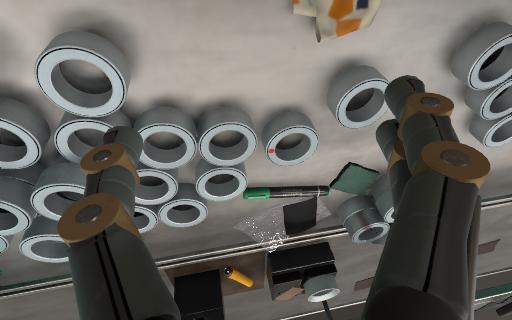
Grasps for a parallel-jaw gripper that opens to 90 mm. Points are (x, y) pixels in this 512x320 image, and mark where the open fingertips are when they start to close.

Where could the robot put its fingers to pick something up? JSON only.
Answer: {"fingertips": [[255, 149], [320, 122]]}

